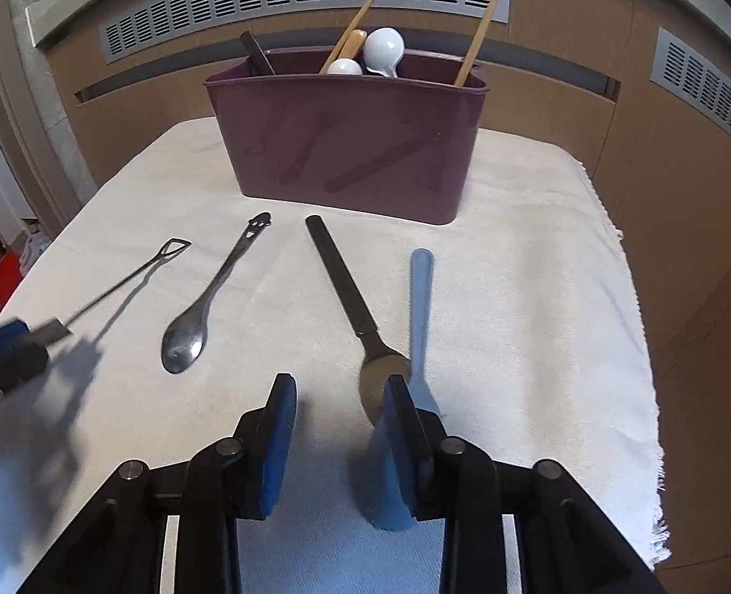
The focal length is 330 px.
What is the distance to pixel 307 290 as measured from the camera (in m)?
0.192

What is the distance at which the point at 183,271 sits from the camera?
0.202m

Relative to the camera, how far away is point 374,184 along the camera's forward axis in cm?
21.6

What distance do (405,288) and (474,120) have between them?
10.9cm

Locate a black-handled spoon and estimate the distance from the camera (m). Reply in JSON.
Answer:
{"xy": [349, 298], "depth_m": 0.187}

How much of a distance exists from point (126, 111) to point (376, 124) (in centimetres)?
52.2

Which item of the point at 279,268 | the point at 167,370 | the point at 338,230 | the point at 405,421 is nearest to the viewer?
the point at 405,421

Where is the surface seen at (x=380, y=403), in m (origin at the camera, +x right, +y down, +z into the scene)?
(0.007, 0.050, 0.149)

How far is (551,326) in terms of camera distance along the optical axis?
0.562 ft

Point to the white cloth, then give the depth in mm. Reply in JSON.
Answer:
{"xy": [530, 282], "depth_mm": 193}

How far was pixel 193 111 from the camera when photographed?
1.299 ft

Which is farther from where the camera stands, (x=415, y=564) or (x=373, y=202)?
(x=373, y=202)

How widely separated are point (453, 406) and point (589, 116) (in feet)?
1.253

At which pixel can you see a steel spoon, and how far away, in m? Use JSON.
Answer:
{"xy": [202, 303], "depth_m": 0.185}

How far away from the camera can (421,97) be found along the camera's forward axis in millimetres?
157

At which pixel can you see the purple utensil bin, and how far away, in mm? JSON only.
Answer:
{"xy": [352, 142], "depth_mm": 192}

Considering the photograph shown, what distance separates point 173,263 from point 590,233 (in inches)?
12.56

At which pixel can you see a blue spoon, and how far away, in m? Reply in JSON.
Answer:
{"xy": [420, 309], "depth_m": 0.182}

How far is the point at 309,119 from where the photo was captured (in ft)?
0.603

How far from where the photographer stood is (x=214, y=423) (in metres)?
0.141

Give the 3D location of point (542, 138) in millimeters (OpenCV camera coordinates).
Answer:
(221, -193, 333)

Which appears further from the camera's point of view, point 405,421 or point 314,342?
point 314,342
